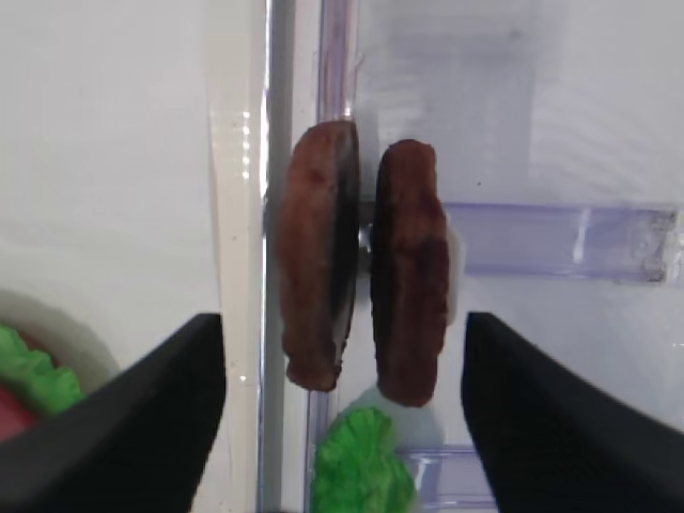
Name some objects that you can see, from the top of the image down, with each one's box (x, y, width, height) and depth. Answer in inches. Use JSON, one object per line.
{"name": "clear plastic container", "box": [306, 0, 378, 511], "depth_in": 8.8}
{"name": "green leafy vegetable", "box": [0, 325, 84, 91], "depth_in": 8.8}
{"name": "red radish", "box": [0, 387, 38, 55], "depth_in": 8.6}
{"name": "green leafy vegetable", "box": [312, 408, 104, 105], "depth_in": 9.7}

